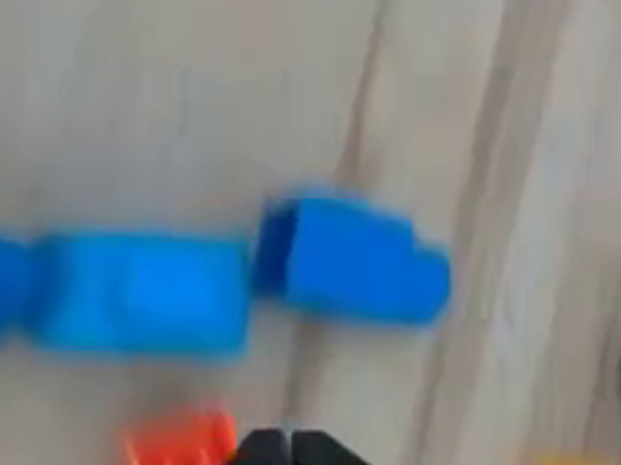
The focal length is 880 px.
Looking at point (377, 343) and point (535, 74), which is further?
point (535, 74)

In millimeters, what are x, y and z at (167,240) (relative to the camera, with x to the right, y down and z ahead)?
(-38, 2, 232)

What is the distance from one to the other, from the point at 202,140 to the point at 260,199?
27mm

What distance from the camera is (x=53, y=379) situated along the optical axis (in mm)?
255

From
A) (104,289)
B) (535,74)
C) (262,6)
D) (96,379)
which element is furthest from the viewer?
(535,74)

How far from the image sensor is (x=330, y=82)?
12.02 inches

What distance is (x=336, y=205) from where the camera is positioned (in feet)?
0.872

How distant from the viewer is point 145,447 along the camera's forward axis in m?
0.244

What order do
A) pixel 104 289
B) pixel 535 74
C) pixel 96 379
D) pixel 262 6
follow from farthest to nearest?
pixel 535 74, pixel 262 6, pixel 96 379, pixel 104 289

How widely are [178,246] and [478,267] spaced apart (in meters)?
0.131

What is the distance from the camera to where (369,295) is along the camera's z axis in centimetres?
26.6

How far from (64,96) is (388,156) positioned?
111 mm

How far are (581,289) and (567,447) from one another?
58 mm

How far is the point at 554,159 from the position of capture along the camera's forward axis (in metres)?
0.339

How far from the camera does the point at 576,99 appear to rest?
346 millimetres

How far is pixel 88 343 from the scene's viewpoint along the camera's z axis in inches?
8.93

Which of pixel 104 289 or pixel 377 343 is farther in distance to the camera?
pixel 377 343

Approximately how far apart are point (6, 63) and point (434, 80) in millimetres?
147

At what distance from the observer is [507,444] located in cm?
31.7

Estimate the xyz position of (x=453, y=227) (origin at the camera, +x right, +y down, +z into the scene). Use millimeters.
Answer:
(49, -1, 318)

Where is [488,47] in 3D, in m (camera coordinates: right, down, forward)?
(0.062, -0.065, 0.333)

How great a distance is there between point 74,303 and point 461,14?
0.599 feet

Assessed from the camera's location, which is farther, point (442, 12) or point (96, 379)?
point (442, 12)
